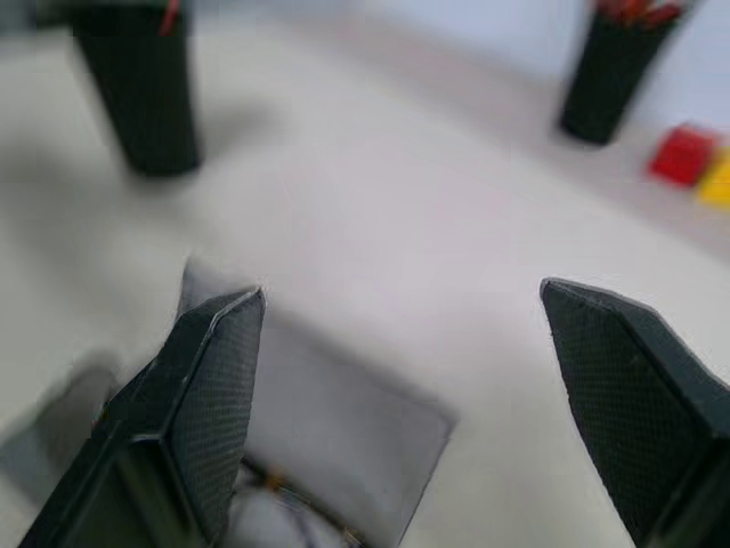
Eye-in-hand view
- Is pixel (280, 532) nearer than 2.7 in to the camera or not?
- nope
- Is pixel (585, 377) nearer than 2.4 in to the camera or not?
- nope
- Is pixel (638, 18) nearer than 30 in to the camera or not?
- yep
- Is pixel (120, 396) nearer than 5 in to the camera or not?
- yep
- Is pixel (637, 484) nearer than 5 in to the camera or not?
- yep
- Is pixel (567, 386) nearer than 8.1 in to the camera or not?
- yep
